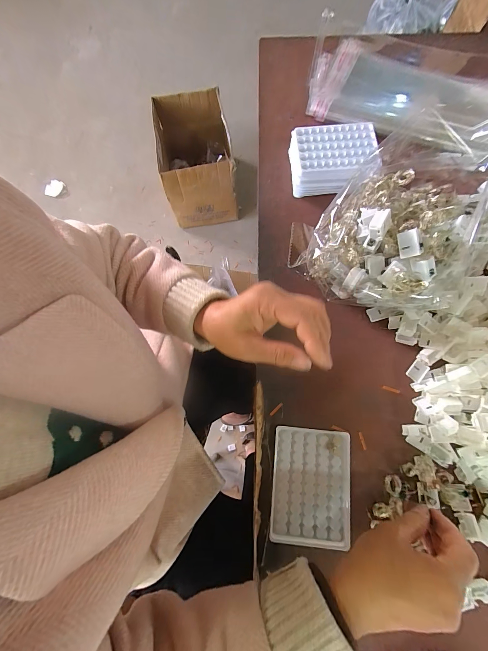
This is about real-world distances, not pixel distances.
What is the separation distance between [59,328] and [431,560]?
0.36m

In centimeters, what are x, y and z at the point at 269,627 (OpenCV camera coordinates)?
(2.1, 24.6, 22.3)

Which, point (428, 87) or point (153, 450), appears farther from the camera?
point (428, 87)

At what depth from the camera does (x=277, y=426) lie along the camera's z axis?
1.175ft

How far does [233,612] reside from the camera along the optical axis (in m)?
0.24

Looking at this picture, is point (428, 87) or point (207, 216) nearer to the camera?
point (428, 87)

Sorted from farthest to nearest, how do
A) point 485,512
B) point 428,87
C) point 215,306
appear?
point 428,87
point 485,512
point 215,306

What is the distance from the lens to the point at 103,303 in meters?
0.25

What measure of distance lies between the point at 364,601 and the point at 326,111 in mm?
637

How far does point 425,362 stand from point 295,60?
1.926ft

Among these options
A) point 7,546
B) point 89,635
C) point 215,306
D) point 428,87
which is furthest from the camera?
point 428,87

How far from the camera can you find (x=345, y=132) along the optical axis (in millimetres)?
435

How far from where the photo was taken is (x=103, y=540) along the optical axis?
0.19 metres

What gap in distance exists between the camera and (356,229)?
334 mm

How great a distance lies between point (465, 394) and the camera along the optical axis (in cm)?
34.0

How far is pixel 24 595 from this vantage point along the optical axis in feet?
0.47

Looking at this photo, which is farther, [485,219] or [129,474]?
[485,219]

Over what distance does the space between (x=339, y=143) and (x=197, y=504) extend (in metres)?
0.59

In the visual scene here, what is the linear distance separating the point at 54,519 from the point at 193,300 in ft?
0.64

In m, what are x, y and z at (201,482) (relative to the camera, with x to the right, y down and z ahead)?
(-0.065, 0.239, 0.418)

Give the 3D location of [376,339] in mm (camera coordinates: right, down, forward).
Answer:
(189, 19, 391)

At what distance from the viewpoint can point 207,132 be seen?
1193 mm

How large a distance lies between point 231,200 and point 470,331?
3.179ft
